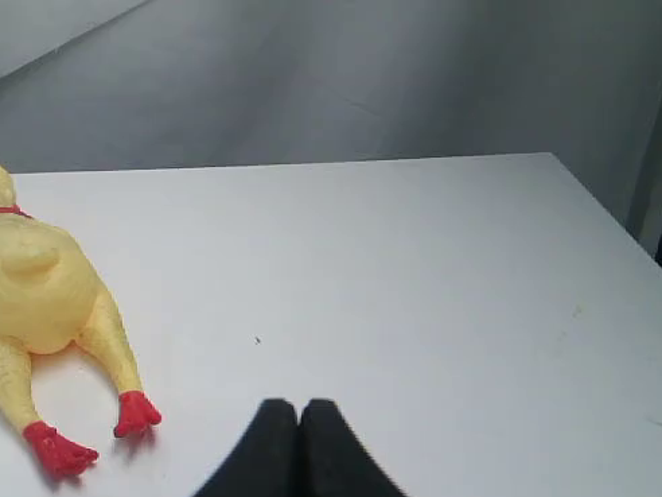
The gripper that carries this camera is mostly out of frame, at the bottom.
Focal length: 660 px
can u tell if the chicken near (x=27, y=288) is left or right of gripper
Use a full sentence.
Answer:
To reach the chicken near (x=27, y=288), the hand has to go left.
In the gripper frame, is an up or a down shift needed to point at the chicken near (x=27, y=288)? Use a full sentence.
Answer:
In the end effector's frame, the vertical direction toward the chicken near (x=27, y=288) is down.
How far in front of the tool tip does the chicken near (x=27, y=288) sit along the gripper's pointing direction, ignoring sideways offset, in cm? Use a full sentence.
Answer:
Moving straight along its axis, the tool tip reaches the level of the chicken near (x=27, y=288) after 26.1 cm.
